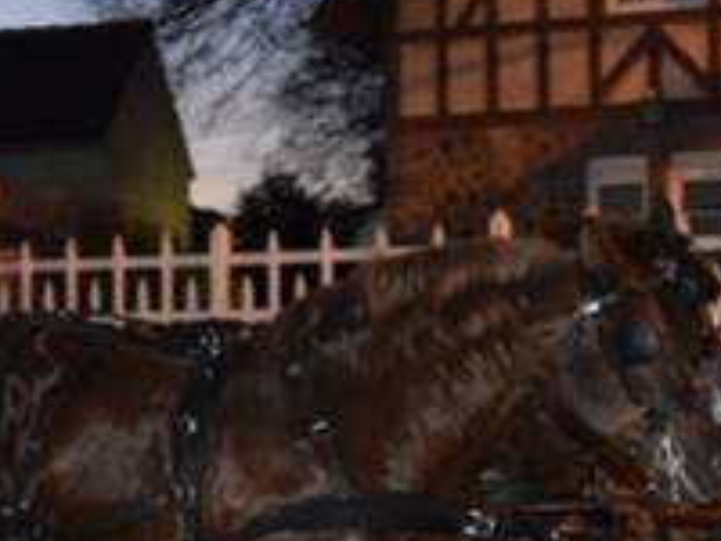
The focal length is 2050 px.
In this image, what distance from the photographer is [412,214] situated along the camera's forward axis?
2230cm

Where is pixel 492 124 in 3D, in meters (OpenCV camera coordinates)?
(1.36, -1.53, 21.81)

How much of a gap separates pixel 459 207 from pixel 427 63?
1.56 metres

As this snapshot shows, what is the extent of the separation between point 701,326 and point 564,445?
874 millimetres

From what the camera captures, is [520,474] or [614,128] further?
[614,128]

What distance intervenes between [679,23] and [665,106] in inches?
34.1

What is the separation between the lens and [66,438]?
6.91 meters

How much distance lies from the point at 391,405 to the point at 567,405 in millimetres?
531

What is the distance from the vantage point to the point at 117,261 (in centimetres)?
1509

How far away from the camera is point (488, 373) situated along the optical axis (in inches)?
247

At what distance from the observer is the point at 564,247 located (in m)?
6.40

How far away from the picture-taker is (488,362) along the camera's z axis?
6.28 m

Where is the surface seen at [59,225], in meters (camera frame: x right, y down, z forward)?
(-5.06, -0.77, 34.29)

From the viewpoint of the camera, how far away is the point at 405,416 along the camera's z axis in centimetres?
629

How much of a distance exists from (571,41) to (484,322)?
50.8 feet

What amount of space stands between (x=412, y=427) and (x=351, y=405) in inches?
8.1

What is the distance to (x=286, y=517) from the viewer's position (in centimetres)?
621

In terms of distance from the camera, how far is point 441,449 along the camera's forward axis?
6.27m

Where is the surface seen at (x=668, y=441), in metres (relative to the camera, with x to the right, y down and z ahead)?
(0.90, 0.51, 6.14)
